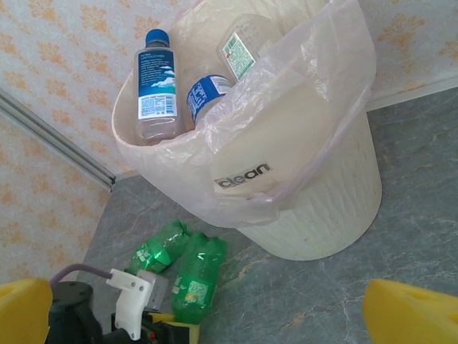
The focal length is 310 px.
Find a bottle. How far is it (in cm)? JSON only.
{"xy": [194, 288], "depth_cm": 44.3}
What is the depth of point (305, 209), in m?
0.329
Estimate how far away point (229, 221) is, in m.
0.282
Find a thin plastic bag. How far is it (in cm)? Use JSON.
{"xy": [261, 143], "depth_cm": 23.7}
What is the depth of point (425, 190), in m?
0.407
